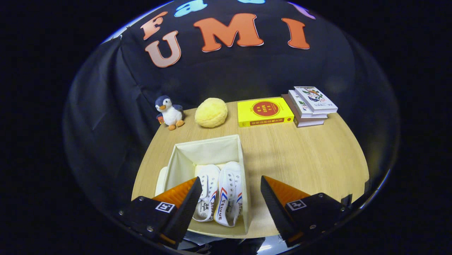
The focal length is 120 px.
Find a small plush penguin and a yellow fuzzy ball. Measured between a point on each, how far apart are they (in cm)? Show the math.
Small plush penguin: at (169, 112), depth ≈ 58.2 cm
Yellow fuzzy ball: at (211, 112), depth ≈ 50.9 cm
Difference across the image ≈ 25.6 cm
Depth difference = 58.2 - 50.9 = 7.3 cm
Total distance = sqrt(difference across the image^2 + depth difference^2) = sqrt(25.6^2 + 7.3^2) = 26.6 cm
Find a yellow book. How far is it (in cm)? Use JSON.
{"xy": [265, 111], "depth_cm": 53.0}
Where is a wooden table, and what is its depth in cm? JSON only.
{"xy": [300, 156], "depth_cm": 36.6}
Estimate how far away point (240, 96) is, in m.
0.773
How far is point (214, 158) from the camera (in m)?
0.352
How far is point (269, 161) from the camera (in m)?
0.385
